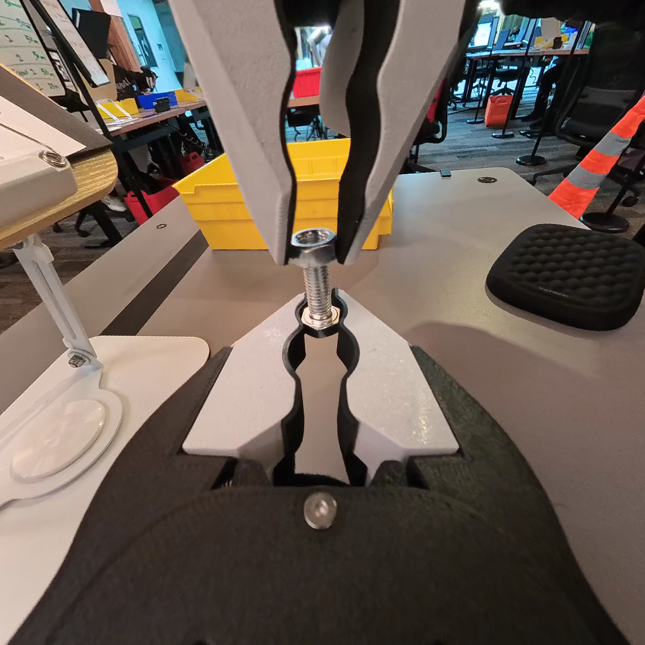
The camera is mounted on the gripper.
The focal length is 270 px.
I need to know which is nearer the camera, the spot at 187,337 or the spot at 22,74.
The spot at 187,337.
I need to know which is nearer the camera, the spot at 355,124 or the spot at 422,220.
The spot at 355,124.
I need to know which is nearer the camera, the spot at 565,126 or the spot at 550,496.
The spot at 550,496.
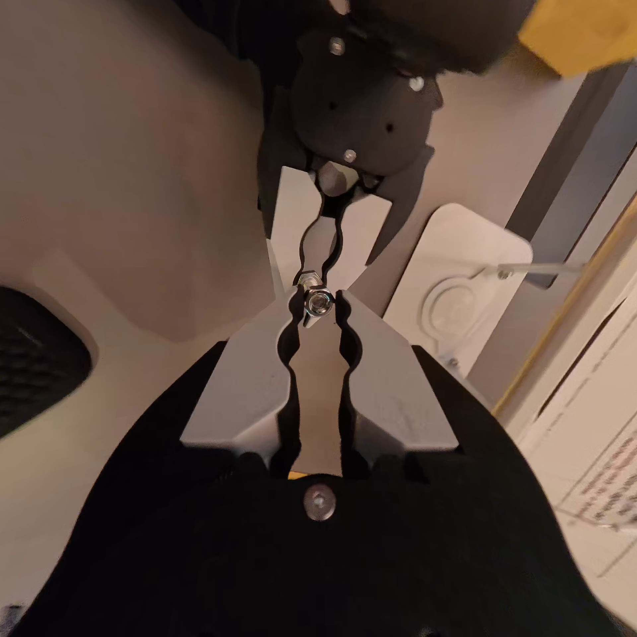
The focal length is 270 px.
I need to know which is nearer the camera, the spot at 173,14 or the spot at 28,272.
The spot at 173,14.
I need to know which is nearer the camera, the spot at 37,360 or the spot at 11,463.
The spot at 37,360.
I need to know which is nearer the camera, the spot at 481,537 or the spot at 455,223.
The spot at 481,537.
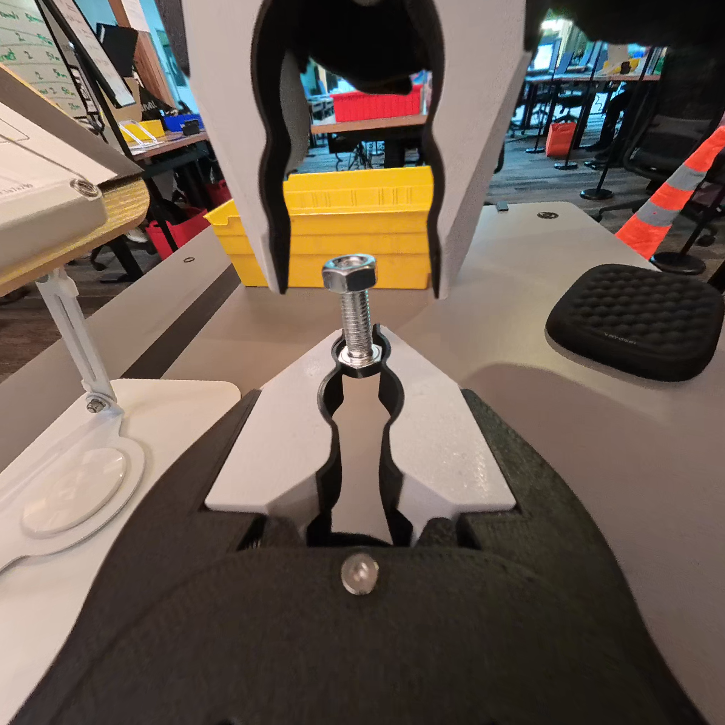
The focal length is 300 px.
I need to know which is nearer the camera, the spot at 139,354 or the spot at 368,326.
The spot at 368,326.
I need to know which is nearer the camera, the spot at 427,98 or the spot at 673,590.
The spot at 673,590.
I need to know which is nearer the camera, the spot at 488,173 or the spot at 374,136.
The spot at 488,173.
